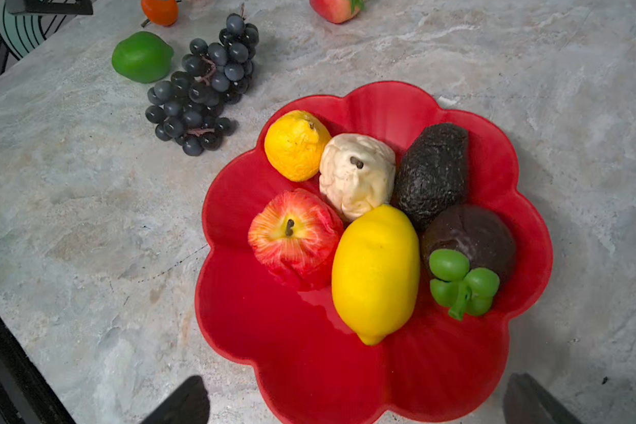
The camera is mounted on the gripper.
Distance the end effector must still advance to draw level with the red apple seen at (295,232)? 14 cm
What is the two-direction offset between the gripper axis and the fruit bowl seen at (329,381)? left 2 cm / down 12 cm
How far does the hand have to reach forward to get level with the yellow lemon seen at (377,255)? 13 cm
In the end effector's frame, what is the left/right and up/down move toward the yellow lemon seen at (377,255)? right 2 cm / down 5 cm
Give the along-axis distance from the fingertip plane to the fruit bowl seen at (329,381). 9 cm
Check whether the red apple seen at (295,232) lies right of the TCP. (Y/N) N
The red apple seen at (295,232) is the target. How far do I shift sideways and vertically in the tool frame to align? left 4 cm / down 4 cm
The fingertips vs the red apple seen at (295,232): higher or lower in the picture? lower
